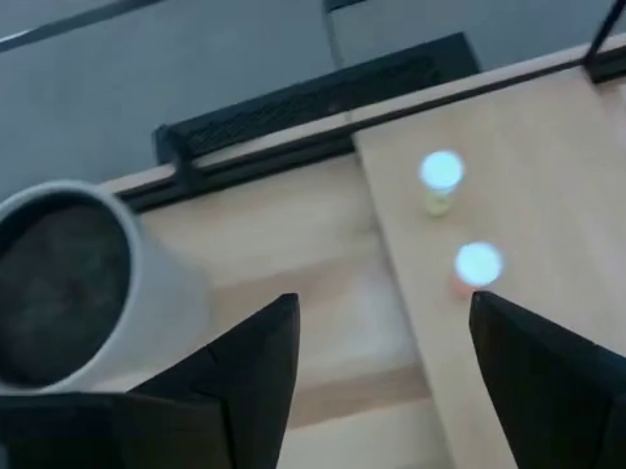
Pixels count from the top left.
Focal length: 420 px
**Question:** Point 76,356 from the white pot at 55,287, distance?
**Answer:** about 4.8 centimetres

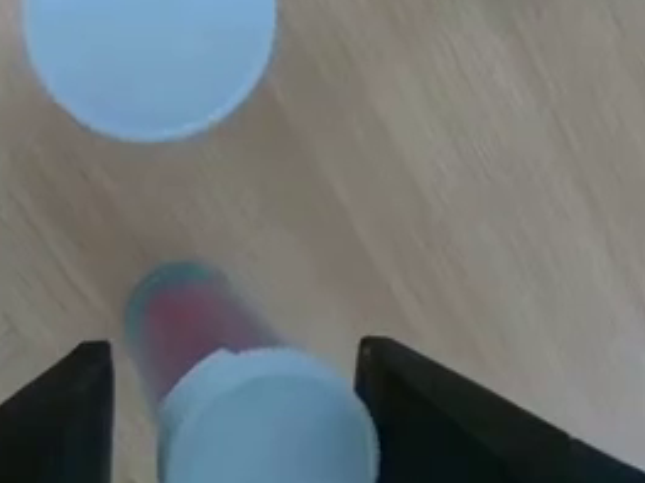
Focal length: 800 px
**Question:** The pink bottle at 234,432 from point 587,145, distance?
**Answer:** about 11.3 centimetres

